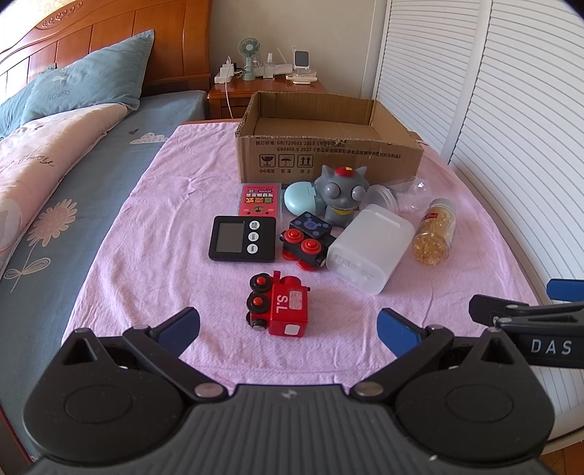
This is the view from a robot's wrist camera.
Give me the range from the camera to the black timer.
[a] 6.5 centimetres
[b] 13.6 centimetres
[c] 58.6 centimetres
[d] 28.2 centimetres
[d] 28.2 centimetres
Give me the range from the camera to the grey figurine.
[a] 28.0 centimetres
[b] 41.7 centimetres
[a] 28.0 centimetres
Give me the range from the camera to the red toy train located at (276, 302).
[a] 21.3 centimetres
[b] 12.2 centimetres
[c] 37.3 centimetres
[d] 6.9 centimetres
[a] 21.3 centimetres
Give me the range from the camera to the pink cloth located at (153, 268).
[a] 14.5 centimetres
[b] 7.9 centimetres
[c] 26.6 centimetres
[c] 26.6 centimetres
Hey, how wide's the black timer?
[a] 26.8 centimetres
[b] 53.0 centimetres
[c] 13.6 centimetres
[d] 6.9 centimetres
[d] 6.9 centimetres
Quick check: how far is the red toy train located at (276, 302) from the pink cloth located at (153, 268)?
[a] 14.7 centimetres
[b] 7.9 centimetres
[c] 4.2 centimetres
[a] 14.7 centimetres
